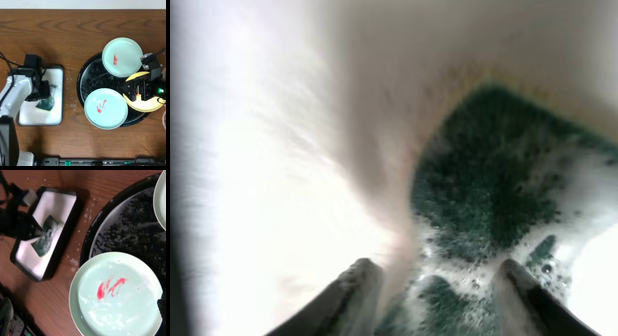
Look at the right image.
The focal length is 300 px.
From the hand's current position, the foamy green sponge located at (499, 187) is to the right.
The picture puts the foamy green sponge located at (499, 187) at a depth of 9 cm.
